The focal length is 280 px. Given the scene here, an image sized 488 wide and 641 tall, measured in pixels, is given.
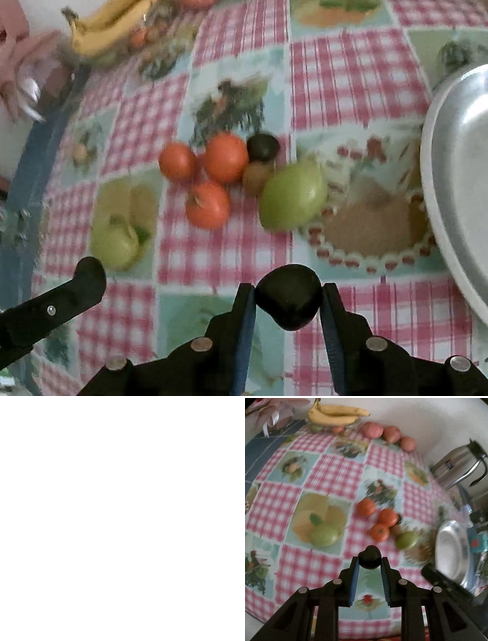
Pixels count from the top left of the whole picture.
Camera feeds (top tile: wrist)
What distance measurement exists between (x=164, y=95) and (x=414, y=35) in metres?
0.293

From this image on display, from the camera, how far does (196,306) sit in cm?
21.1

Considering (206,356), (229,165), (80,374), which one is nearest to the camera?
(206,356)

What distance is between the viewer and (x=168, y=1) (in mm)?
395

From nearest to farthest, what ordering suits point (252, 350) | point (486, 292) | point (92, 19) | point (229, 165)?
point (486, 292), point (252, 350), point (229, 165), point (92, 19)

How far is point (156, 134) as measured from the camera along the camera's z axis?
0.305 metres

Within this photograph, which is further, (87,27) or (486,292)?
(87,27)

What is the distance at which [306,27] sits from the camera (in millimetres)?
272

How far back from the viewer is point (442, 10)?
0.692 feet

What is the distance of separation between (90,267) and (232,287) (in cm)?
10.4

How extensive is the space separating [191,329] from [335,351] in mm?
156

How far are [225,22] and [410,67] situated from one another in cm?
25.3

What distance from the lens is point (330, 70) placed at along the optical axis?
0.779ft

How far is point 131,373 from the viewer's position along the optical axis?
0.216ft

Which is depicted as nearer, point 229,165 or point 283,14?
point 229,165

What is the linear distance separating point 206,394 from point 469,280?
149 millimetres

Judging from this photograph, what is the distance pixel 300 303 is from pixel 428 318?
0.345ft

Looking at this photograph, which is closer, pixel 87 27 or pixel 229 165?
pixel 229 165

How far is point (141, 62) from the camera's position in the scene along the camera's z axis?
0.390 metres

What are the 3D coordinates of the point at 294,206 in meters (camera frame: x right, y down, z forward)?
(0.032, 0.005, 0.176)

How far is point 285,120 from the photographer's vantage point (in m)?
0.237

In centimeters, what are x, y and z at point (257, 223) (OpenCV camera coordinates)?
(1.1, 1.9, 21.5)

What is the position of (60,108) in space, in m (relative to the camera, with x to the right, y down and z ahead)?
(-0.414, -0.204, 0.509)
